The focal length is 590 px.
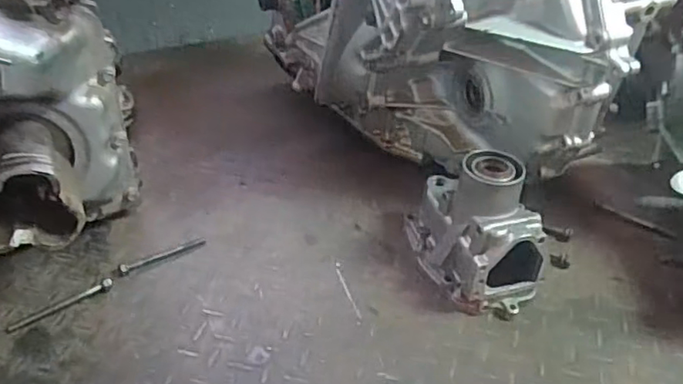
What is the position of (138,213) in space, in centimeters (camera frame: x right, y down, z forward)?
(-26.0, 2.7, 76.1)

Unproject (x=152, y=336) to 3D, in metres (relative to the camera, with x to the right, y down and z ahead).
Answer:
(-0.192, 0.147, 0.604)

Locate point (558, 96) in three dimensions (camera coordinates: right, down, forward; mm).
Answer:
(247, -108, 676)

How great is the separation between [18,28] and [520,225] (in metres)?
0.50

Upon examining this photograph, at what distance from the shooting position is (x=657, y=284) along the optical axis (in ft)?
2.27

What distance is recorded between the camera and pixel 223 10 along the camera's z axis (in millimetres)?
2415

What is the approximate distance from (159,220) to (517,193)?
1.428ft

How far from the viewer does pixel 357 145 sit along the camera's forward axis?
89.8cm

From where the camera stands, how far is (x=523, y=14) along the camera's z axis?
638 millimetres

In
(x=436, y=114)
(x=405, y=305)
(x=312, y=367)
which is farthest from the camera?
(x=436, y=114)

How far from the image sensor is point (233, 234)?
73.4 cm

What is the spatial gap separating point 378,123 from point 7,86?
0.49 m

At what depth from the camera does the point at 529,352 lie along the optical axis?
59.8cm

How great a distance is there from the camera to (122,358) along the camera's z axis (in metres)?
0.58

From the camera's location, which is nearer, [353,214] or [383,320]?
[383,320]

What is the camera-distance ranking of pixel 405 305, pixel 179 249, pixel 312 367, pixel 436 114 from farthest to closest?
pixel 436 114
pixel 179 249
pixel 405 305
pixel 312 367

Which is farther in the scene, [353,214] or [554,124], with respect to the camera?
[353,214]

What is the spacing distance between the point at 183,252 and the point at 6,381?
0.22m

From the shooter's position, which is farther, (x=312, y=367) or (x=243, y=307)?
(x=243, y=307)

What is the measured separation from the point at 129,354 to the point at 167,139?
382 mm

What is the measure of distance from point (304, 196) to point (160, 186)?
0.644ft

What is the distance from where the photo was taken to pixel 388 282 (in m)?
0.67

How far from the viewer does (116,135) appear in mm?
648
